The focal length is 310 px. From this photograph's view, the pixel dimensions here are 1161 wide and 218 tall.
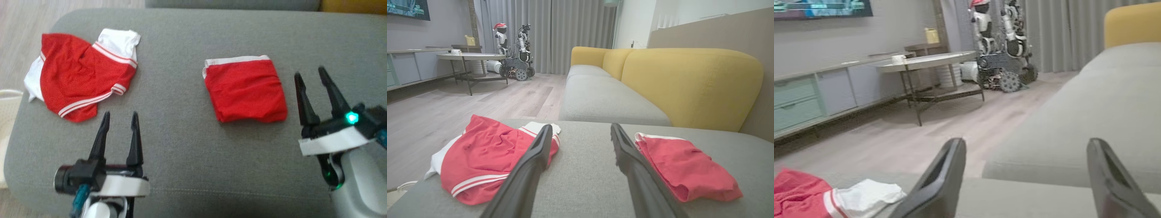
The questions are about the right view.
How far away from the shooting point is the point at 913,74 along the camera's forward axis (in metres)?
3.196

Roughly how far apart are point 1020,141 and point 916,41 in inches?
121.86

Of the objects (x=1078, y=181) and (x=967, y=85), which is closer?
(x=1078, y=181)

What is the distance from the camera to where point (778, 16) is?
94.44 inches

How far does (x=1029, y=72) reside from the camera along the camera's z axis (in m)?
3.225

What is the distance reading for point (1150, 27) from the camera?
236.8 cm

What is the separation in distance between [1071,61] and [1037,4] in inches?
31.60

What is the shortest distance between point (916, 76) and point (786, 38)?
1130 mm

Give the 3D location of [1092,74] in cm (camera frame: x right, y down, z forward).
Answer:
(57.2, -16.2, 136.2)

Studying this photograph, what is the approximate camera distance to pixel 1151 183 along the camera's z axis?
0.514 meters

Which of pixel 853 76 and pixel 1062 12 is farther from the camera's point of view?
pixel 1062 12

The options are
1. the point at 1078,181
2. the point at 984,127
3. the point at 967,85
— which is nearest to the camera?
the point at 1078,181

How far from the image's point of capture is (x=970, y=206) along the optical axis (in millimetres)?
456

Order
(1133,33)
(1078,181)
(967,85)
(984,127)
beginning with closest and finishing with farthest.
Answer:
(1078,181), (984,127), (1133,33), (967,85)

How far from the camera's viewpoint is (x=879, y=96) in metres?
2.756

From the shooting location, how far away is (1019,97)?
2.747 m

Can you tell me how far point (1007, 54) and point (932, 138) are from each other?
144.4 cm

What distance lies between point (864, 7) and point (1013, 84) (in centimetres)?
151.3

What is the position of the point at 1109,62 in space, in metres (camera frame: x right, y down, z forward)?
(0.812, -0.270, 1.673)

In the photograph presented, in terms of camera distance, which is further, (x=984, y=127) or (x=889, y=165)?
(x=984, y=127)

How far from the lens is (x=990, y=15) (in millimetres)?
4013

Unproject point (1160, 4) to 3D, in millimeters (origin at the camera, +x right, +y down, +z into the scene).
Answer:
(1597, -877, 2363)

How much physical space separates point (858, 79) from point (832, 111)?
0.324m
